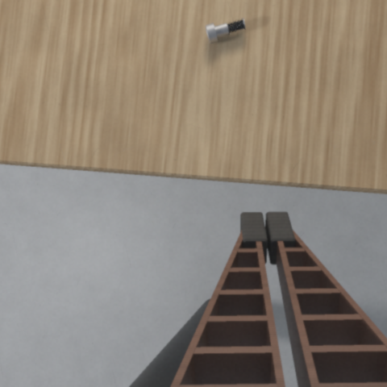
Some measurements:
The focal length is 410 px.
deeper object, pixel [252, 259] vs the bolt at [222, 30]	the bolt at [222, 30]
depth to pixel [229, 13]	42.3cm
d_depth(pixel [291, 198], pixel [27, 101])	76.8cm
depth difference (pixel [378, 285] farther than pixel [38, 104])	70.4cm
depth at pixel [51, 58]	45.9cm
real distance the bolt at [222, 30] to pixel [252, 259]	33.3cm
